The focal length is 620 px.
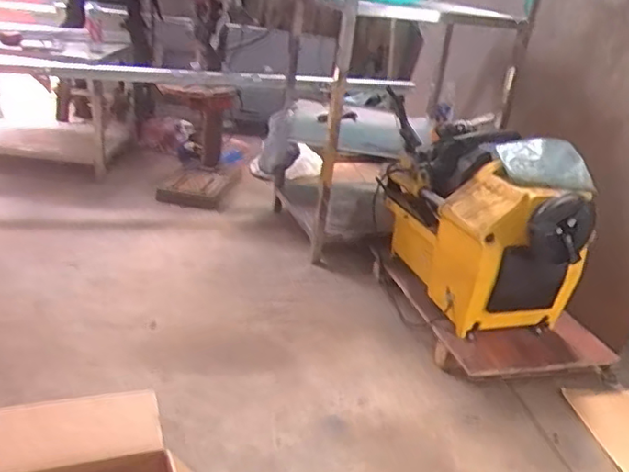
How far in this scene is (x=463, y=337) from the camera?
5.018 feet

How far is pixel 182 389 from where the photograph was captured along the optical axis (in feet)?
4.416

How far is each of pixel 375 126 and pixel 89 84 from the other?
1.176 m

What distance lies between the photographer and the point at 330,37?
104.56 inches

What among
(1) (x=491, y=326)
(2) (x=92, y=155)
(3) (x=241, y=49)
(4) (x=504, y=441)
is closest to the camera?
(4) (x=504, y=441)

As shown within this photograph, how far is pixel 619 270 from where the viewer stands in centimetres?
155.3

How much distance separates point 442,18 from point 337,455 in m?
1.440

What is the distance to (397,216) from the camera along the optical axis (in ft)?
5.811

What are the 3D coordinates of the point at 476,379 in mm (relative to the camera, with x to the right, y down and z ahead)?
(377, 335, 1434)

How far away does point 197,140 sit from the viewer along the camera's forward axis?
251.1cm

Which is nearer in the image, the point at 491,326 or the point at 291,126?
the point at 491,326

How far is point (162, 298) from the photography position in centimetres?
165.3

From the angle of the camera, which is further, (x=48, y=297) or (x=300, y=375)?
(x=48, y=297)

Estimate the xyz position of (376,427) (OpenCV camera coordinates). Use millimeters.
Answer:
(136, 417, 1339)

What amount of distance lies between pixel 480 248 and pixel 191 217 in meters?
1.031

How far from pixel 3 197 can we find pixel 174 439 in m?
1.291

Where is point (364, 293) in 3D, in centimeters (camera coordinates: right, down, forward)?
(14.6, 16.9, 181.4)

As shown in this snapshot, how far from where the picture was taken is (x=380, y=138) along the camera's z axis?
2.075m

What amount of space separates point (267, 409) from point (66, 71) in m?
1.308

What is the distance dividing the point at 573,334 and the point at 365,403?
1.953 feet

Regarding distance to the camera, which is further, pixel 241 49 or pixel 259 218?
pixel 241 49

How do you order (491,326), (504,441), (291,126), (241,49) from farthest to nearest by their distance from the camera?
(241,49) > (291,126) > (491,326) > (504,441)

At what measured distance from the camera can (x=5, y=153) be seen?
84.41 inches
